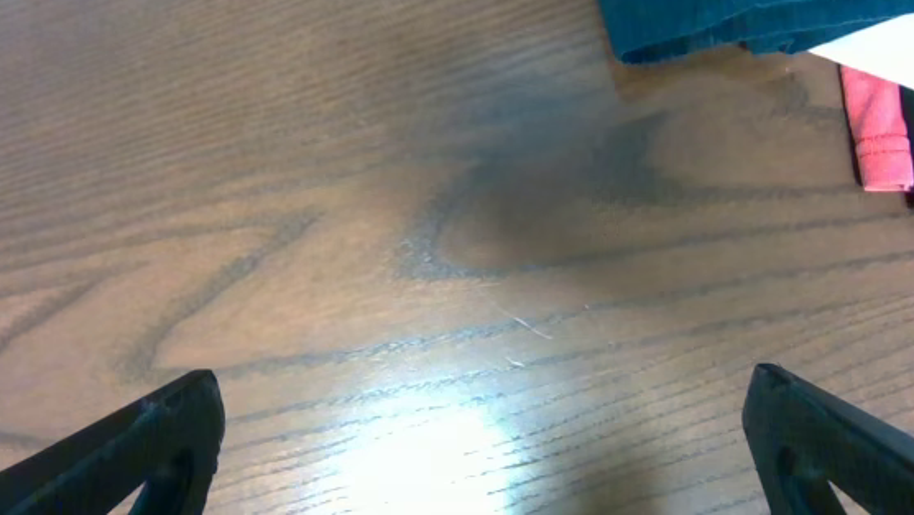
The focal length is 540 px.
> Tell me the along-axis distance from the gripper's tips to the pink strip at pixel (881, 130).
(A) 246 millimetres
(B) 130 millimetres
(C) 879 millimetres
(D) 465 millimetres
B
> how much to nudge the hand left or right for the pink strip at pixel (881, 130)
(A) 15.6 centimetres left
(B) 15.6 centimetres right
B
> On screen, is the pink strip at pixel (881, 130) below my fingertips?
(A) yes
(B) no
B
